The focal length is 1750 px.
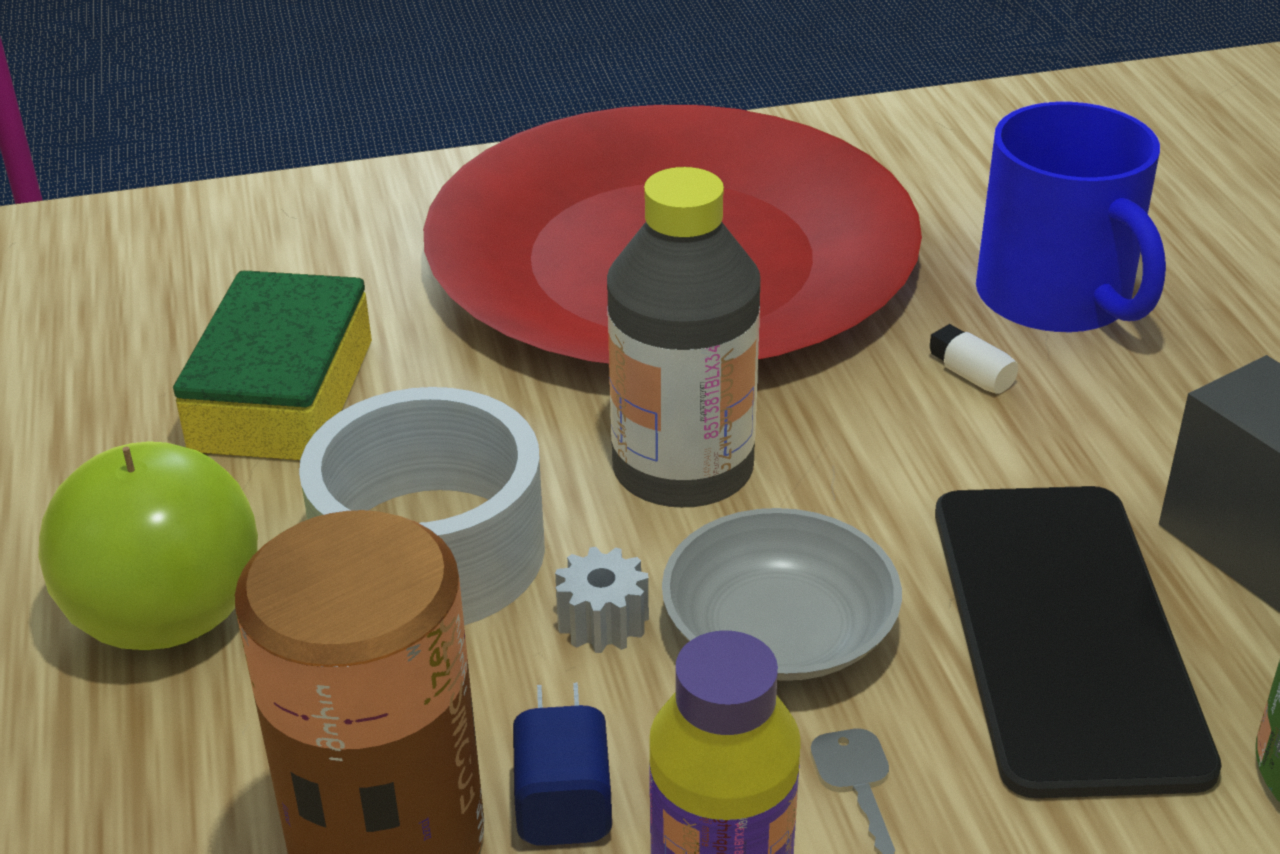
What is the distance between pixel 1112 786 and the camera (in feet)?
1.963

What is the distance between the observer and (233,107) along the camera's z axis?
8.108 feet

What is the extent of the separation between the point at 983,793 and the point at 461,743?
7.34 inches

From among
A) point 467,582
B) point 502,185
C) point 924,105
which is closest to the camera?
point 467,582

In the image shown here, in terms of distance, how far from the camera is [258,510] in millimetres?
728

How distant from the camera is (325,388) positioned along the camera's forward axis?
75.1cm

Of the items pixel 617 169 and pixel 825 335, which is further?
pixel 617 169

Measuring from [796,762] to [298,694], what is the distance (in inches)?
5.87

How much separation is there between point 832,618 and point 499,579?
0.128 m

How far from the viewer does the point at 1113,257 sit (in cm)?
80.0

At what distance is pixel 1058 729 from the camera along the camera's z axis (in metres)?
0.617

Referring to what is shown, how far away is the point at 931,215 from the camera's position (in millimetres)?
905

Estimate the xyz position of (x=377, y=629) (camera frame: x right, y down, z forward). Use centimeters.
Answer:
(-7.5, 5.8, 49.9)

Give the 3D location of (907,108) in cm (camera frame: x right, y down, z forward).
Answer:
(15.2, -18.1, 99.7)

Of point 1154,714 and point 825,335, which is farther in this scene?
point 825,335

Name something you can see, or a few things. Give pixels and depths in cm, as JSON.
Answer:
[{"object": "bowl", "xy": [785, 587], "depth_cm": 68.1}, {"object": "mug", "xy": [1070, 224], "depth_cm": 78.6}]

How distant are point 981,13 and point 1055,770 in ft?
7.360

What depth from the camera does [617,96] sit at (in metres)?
2.483
